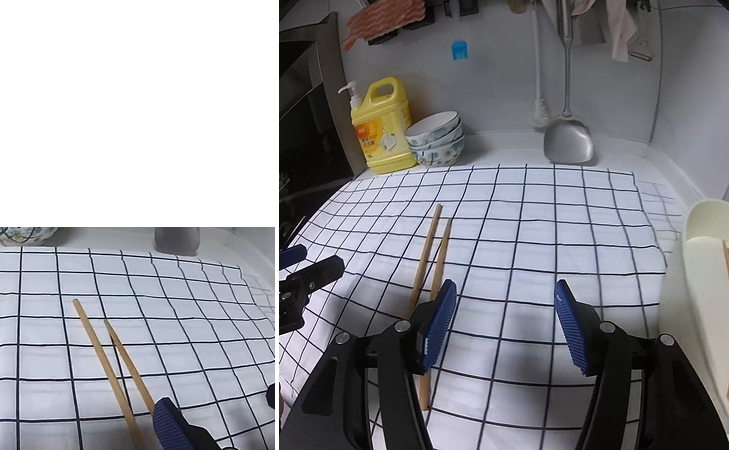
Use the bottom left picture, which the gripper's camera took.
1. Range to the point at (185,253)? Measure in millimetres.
Maybe 449 millimetres.
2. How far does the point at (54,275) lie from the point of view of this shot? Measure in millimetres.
It's roughly 307 millimetres from the lens.
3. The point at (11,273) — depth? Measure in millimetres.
286 millimetres, roughly.
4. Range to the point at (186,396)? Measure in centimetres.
I'd estimate 25.0 centimetres.
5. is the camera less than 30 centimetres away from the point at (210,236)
Nope
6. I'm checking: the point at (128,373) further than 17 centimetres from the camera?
Yep
